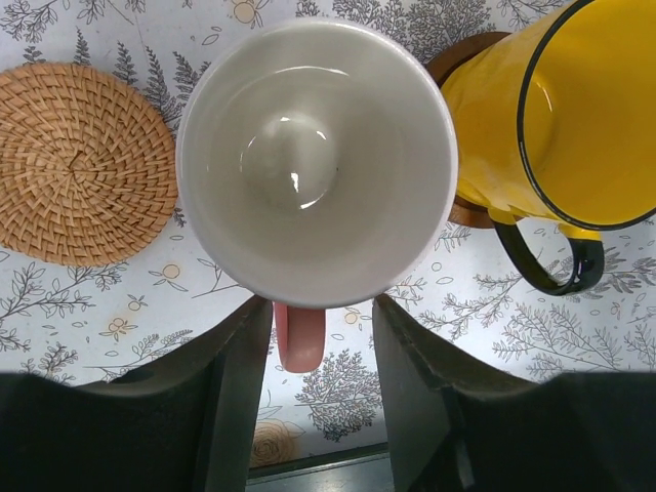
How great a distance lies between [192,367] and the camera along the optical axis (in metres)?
0.081

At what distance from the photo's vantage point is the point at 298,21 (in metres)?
0.103

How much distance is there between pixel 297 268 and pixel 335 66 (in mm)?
62

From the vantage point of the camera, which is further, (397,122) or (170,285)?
(170,285)

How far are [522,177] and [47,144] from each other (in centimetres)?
21.1

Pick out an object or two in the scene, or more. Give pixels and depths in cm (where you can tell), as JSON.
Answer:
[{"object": "yellow cup", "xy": [554, 112], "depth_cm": 22.4}, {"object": "pink cup", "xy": [315, 154]}, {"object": "bare woven coaster", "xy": [77, 164], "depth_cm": 19.2}]

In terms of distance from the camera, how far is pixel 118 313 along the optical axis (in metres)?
0.215

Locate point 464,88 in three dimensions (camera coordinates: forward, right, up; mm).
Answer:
(181, 61, 74)

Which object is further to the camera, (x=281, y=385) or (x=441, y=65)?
(x=281, y=385)

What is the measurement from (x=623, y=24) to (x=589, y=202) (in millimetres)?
71

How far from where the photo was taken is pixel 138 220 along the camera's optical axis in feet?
0.663

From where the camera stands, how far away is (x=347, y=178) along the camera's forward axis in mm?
148

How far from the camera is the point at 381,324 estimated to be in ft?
0.433

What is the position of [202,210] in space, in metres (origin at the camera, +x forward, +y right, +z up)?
(0.109, -0.035, 0.011)

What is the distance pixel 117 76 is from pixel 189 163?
0.126 m

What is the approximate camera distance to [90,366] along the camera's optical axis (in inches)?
8.58

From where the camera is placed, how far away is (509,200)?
0.171 metres

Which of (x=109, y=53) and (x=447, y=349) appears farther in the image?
(x=109, y=53)
